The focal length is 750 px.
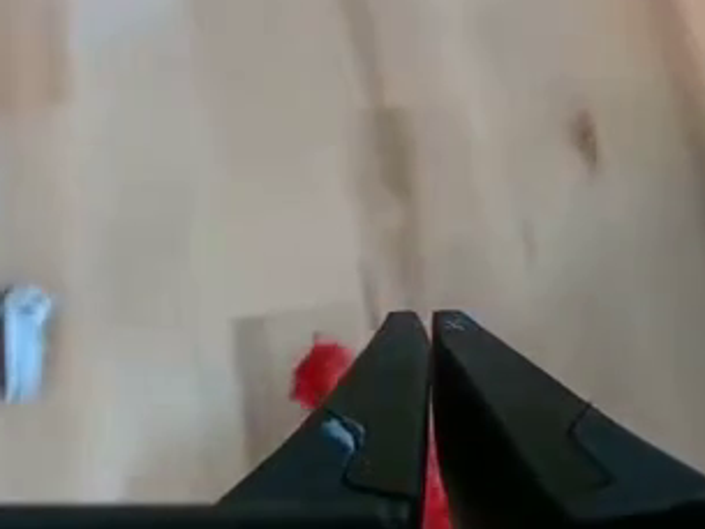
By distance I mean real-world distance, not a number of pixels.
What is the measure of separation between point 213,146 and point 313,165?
0.109ft

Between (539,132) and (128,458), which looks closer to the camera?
(128,458)

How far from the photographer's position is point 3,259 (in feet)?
0.775

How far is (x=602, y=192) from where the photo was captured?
25.0cm

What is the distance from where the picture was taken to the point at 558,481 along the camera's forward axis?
0.202 ft

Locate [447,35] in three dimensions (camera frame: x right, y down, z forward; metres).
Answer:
(0.033, -0.080, 0.259)

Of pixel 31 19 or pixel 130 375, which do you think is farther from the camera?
pixel 31 19

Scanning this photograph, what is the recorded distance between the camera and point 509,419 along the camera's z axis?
2.85 inches

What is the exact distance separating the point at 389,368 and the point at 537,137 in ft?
0.608

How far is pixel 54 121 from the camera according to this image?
24.6cm

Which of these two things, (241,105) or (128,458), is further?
(241,105)

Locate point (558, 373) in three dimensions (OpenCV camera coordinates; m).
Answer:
(0.065, 0.034, 0.238)

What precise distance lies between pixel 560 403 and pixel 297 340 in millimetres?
165

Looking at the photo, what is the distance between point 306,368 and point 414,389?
157mm

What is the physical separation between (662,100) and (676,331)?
0.264ft

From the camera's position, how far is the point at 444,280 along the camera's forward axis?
242 mm

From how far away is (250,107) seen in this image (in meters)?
0.250

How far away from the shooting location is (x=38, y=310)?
0.741 feet

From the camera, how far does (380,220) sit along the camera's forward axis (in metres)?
0.245

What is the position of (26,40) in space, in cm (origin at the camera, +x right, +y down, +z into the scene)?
(-10.9, -7.6, 25.1)

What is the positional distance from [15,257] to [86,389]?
48mm
